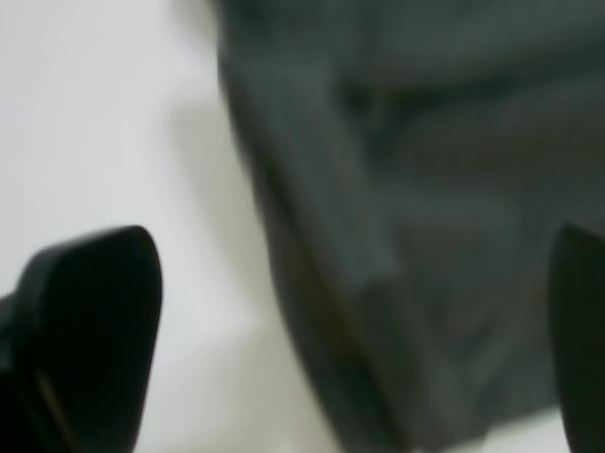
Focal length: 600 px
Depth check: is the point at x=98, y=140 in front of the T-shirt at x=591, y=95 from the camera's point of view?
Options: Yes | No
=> No
